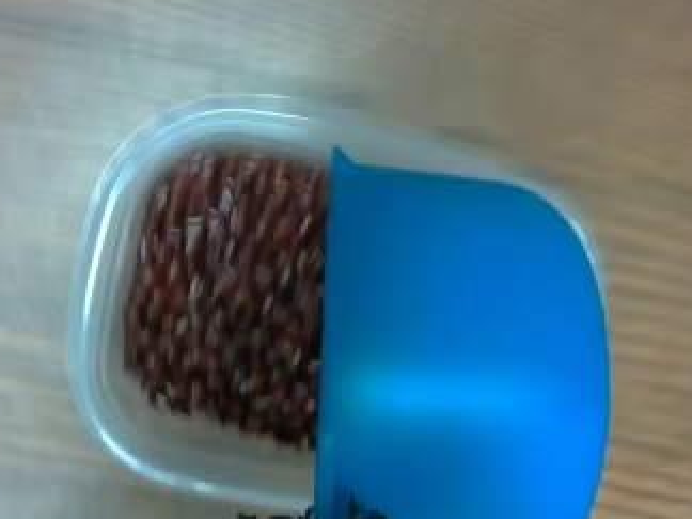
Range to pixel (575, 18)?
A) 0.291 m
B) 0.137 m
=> A
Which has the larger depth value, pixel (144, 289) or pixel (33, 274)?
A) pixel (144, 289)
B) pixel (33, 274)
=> B
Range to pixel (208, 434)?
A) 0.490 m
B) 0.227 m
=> B
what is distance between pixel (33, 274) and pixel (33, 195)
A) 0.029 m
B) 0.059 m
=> A
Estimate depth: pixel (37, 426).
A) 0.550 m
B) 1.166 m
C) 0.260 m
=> C
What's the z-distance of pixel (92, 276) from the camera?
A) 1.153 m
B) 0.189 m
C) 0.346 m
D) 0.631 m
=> B
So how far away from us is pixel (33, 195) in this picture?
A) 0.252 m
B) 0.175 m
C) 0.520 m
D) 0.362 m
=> A
